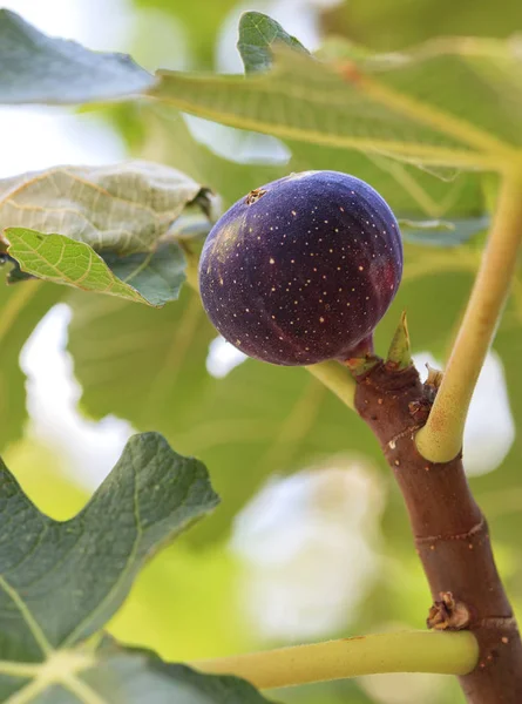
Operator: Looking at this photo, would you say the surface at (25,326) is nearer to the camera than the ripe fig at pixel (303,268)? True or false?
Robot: false
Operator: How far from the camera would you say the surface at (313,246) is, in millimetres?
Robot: 313 mm
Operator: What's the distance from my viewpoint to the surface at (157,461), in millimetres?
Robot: 330 mm
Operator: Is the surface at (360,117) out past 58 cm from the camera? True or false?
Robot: false
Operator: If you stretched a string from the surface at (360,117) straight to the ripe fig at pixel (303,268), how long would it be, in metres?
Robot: 0.05 m
